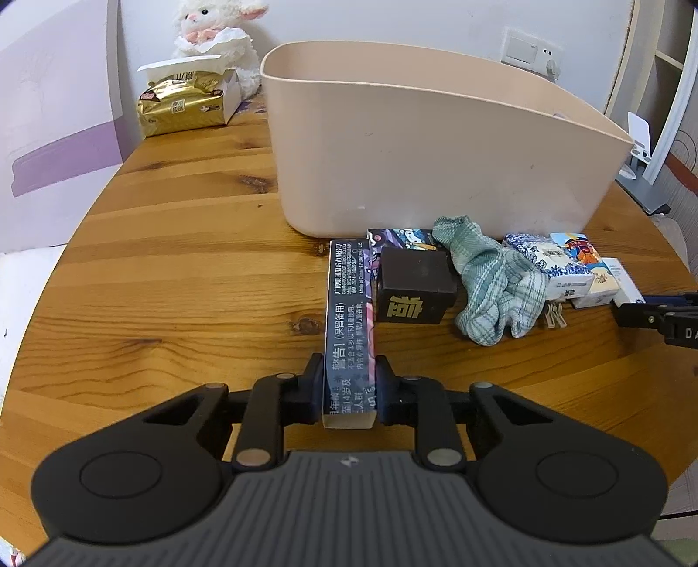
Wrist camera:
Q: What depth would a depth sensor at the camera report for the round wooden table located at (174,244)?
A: About 23.1 centimetres.
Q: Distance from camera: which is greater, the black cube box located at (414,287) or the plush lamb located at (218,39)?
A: The plush lamb.
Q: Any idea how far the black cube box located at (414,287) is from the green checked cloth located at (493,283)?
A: About 4.3 centimetres.
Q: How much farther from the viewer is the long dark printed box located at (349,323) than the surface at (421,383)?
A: About 5.1 centimetres.
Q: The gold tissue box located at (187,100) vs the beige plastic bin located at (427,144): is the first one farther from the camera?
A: Yep.
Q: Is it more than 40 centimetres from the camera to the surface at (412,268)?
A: Nope.
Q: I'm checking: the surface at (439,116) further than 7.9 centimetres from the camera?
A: Yep.
